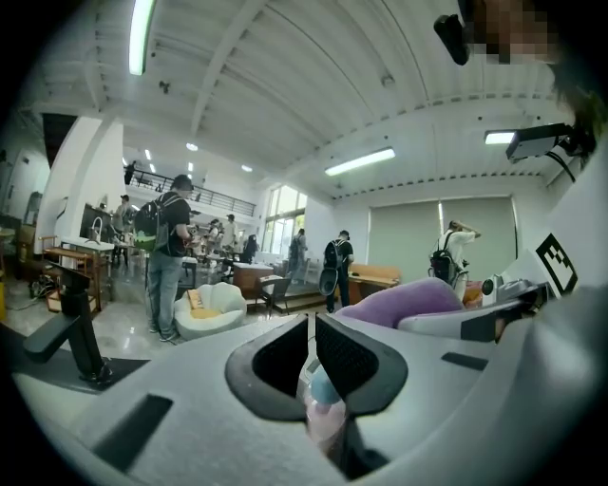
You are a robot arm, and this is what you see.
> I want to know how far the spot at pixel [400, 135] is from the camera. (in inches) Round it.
Approximately 64 in.
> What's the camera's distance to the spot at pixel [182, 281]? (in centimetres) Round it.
I'd say 179 cm.
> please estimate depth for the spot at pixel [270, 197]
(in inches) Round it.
Roughly 235 in.
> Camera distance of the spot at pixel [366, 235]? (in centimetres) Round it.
I'd say 364 cm.
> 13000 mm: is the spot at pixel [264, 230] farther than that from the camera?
No.
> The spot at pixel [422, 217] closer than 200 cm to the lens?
No.
